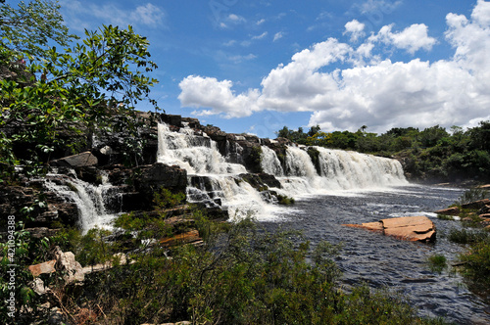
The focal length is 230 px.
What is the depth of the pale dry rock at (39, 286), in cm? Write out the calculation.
Opposite edges: (33, 279), (44, 293)
True span ~ 27.7 cm
Apparent span = sqrt((44 - 33)**2 + (293 - 279)**2) = 18 px
Depth = focal length * true span / apparent span = 230 * 27.7 / 18 = 353.9 cm
